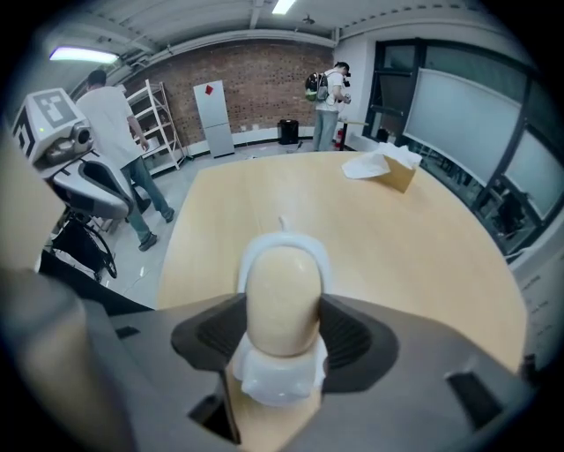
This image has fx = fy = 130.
how far apart the spot at (239, 131) and the white cabinet at (215, 117)
No need to be exact.
Roughly 52 cm.

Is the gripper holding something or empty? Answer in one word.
Holding

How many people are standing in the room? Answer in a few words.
Two people

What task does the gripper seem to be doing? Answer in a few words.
Gripping a rounded beige object

Need depth of the spot at (329, 117) from the camera. No need to be exact.
Roughly 106 cm.

What's the range from the camera to the white cabinet at (215, 117)? No need to be exact.
Roughly 118 cm.

So which is further, the spot at (290, 225) or the spot at (222, 162)?
The spot at (222, 162).

